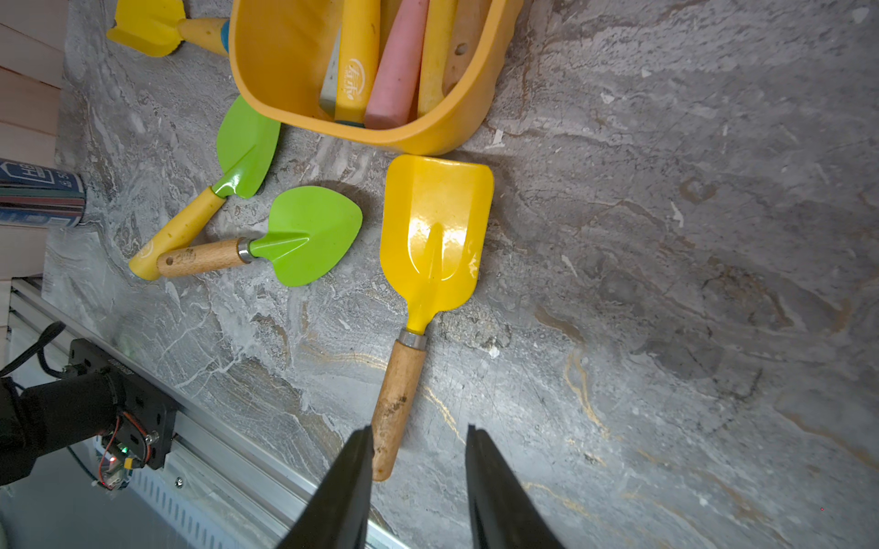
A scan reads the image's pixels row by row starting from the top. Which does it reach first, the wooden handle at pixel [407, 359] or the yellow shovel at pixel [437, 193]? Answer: the yellow shovel
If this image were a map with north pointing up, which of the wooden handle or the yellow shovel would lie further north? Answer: the yellow shovel
